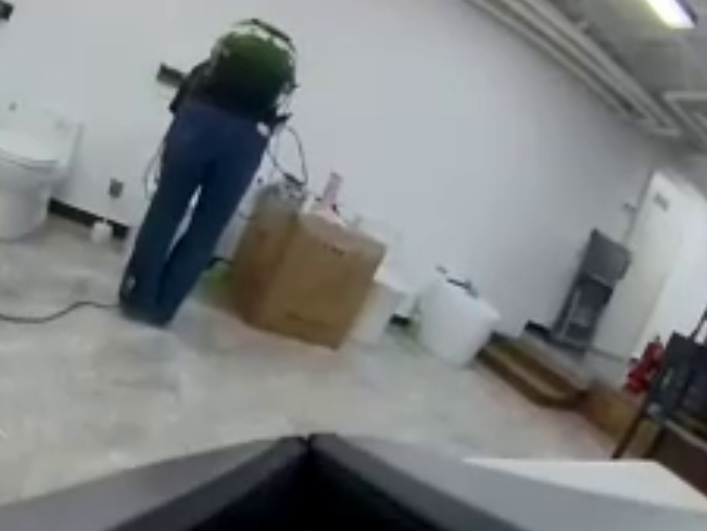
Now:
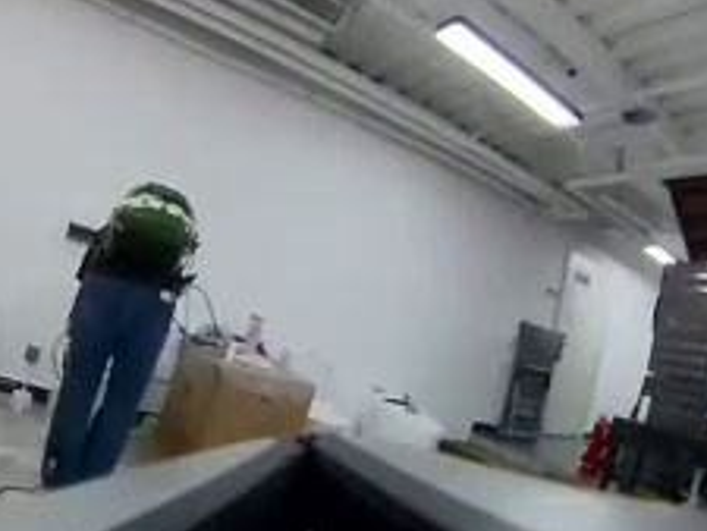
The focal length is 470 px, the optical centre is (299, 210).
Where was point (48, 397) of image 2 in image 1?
[130, 228]
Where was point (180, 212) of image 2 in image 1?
[285, 46]
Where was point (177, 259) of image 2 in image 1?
[276, 94]
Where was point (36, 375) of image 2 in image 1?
[117, 209]
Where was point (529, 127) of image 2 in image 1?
[638, 26]
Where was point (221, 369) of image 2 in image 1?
[298, 217]
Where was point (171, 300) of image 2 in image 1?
[266, 134]
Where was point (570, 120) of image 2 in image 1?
[683, 21]
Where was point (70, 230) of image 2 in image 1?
[161, 73]
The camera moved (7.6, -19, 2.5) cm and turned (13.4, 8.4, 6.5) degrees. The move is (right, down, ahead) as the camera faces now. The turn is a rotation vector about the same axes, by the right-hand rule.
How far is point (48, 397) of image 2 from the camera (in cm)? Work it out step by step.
In image 1: (130, 228)
Lens distortion: too large to triangulate
Depth ≈ 245.4 cm
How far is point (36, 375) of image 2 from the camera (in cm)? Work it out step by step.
In image 1: (117, 209)
Lens distortion: too large to triangulate
Depth ≈ 243.5 cm
